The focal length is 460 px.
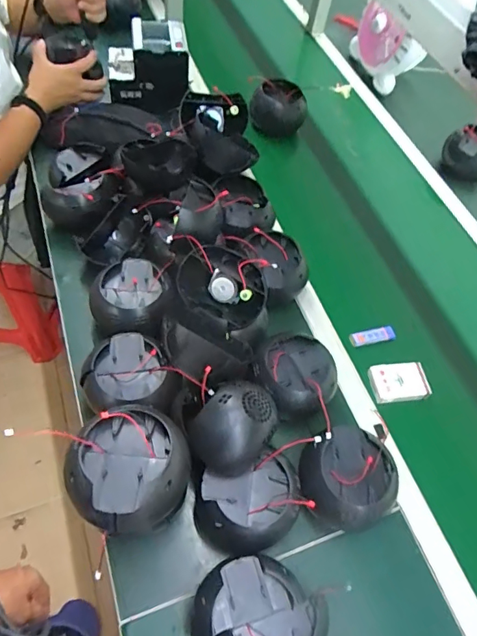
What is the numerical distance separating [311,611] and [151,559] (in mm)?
210

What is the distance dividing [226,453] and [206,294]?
259 millimetres

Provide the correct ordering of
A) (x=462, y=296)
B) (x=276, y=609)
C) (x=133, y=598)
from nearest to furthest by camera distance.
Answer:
(x=276, y=609) → (x=133, y=598) → (x=462, y=296)

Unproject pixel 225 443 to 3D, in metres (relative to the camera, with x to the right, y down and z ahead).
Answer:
(-0.016, 0.152, 0.564)

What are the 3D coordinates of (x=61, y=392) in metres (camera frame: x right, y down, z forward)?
(-0.552, 0.232, 1.457)

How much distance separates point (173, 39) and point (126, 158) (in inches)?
16.10

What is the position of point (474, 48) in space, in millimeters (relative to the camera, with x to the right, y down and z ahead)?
(180, -206, 351)

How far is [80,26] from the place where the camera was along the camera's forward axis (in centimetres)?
97.5

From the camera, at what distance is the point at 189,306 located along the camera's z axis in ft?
2.310

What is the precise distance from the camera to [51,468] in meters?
1.326

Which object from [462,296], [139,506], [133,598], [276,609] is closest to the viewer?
[139,506]

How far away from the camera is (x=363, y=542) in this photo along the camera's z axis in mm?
626

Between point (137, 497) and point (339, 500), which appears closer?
point (137, 497)

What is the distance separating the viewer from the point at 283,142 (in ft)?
3.598

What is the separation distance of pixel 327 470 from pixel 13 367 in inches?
47.67

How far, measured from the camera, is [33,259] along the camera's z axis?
1140 mm

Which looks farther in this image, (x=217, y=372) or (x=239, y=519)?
(x=217, y=372)

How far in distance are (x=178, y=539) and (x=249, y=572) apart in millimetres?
120

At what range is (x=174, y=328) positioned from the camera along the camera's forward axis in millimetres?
632

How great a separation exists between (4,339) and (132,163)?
850mm

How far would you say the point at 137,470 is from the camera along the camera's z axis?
1.619ft

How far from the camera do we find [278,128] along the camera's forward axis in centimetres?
107.5
